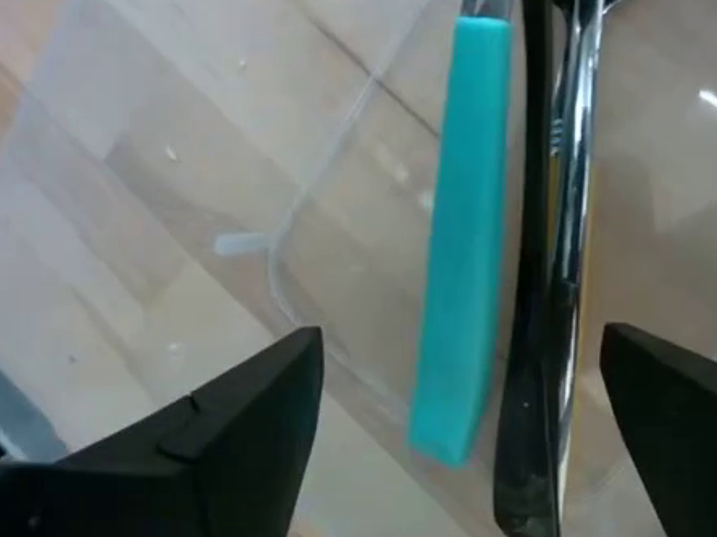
The teal handle appears at a camera distance of 11 centimetres.
